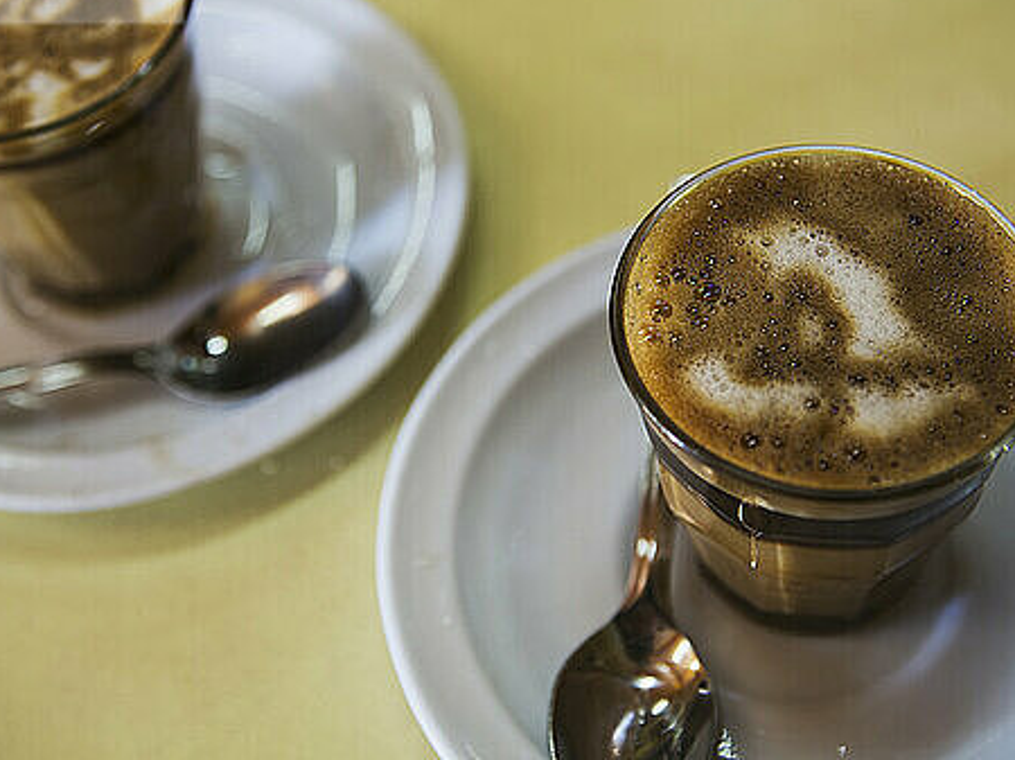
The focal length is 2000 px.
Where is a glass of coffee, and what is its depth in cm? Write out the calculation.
Pixel: (831, 368)
Edges: (799, 621), (853, 147)
Size in the image = sqrt((853 - 799)^2 + (621 - 147)^2) = 477 px
Actual size ≈ 8.2 cm
Distance from the camera = focal length * actual size / size in the image = 2000 * 8.2 / 477 = 34.4 cm
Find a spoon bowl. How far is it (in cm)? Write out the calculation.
Pixel: (262, 328)
Edges: (156, 375), (359, 285)
Size in the image = sqrt((359 - 156)^2 + (375 - 285)^2) = 222 px
Actual size ≈ 4.7 cm
Distance from the camera = focal length * actual size / size in the image = 2000 * 4.7 / 222 = 42.3 cm
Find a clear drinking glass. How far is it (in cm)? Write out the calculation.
Pixel: (808, 522)
Edges: (736, 594), (1007, 219)
Size in the image = sqrt((1007 - 736)^2 + (594 - 219)^2) = 463 px
Actual size ≈ 8.0 cm
Distance from the camera = focal length * actual size / size in the image = 2000 * 8.0 / 463 = 34.6 cm
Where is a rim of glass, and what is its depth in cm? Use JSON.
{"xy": [837, 492], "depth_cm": 32.1}
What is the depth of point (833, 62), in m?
0.475
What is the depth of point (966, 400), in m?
0.332
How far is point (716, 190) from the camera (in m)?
0.365
